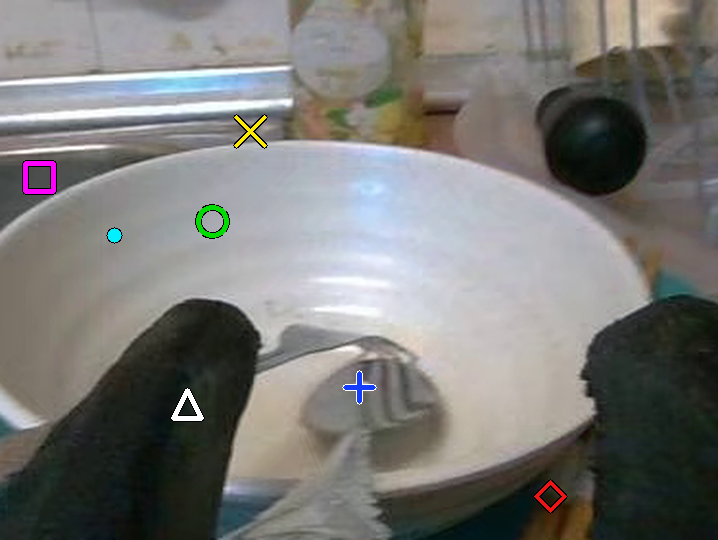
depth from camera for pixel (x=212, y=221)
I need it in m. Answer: 0.243 m
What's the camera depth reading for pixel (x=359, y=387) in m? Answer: 0.216 m
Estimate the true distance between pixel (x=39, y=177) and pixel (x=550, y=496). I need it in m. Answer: 0.423 m
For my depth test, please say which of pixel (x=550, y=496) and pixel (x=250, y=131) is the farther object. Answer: pixel (x=250, y=131)
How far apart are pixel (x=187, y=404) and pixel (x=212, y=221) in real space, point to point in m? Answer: 0.168 m
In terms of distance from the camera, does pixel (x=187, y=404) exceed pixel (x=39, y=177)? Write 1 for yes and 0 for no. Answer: 0
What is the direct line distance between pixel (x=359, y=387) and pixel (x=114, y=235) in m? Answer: 0.084 m
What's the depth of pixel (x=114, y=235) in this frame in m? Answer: 0.226 m
